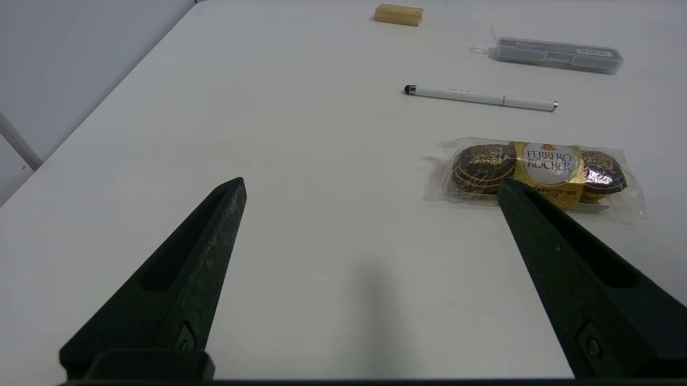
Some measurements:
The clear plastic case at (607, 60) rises 1.7 cm from the work surface.
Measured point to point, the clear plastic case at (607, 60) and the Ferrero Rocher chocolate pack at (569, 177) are 24.1 cm apart.
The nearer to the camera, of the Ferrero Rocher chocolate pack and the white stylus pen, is the Ferrero Rocher chocolate pack.
